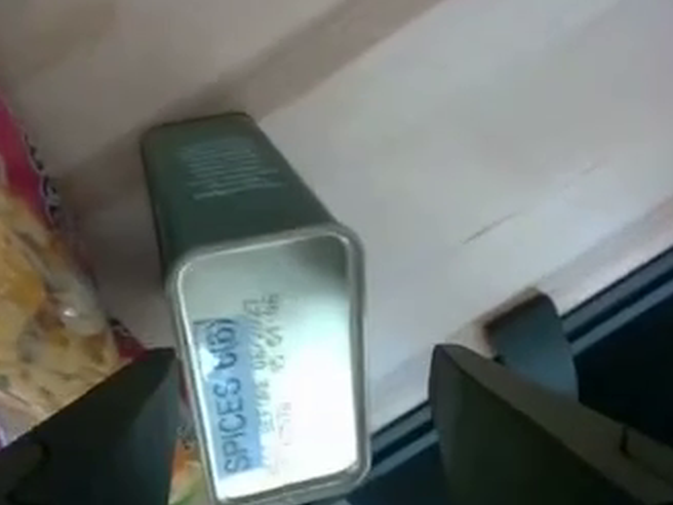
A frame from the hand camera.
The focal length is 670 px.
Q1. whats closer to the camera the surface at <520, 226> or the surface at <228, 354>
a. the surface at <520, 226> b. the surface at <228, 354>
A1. b

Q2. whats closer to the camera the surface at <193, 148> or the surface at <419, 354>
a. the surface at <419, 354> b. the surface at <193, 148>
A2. b

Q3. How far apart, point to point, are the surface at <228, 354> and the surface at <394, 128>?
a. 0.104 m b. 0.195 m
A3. a

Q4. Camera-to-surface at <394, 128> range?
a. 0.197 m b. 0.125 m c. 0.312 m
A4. a

